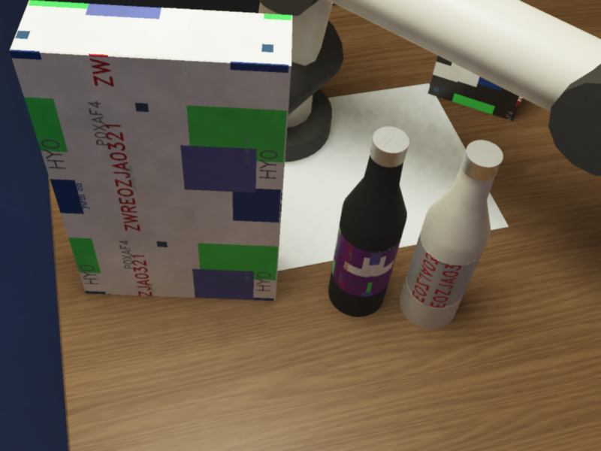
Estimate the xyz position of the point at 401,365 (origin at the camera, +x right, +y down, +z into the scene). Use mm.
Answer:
(101, 140, 727)

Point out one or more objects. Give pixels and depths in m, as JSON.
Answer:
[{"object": "bottle", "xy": [451, 240], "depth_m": 0.643}]

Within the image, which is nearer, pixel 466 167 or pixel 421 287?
pixel 466 167

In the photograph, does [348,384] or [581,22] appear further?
[581,22]

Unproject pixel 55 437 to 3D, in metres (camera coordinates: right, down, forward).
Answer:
(-0.535, 0.463, 1.595)

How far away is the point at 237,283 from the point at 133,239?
4.59 inches

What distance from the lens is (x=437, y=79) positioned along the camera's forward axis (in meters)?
0.951

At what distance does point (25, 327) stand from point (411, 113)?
1204mm

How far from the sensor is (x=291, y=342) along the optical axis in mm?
735

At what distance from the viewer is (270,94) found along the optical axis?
0.536 metres

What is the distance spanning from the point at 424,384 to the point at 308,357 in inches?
4.62

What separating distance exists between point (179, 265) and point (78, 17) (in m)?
0.266

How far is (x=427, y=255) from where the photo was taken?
2.211ft

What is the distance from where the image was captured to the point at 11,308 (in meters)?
1.784

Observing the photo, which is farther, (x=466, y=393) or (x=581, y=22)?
(x=581, y=22)

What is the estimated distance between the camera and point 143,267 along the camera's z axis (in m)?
0.715

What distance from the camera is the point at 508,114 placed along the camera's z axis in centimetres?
94.7

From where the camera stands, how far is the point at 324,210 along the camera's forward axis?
0.842 m
